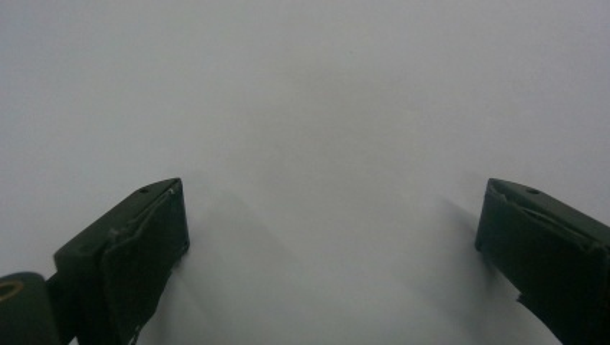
From the camera, how far is the surface at 340,66?
Answer:
Around 13.2 cm
From the camera, how far is the surface at 415,130?
Answer:
Around 11.8 cm
From the camera, how far is the surface at 292,55?
Answer:
Around 13.5 cm
From the camera, how far is the surface at 98,237?
Answer:
Around 5.8 cm
From the camera, how far is the surface at 26,131?
Answer:
Around 12.1 cm
From the camera, how far is the surface at 537,51?
Answer:
Around 13.6 cm
Q: distance between the surface at 340,66 and the surface at 292,55?
Answer:
Around 2.1 cm
How far is the surface at 213,327 from where the picture was taken?
Answer:
Around 9.1 cm
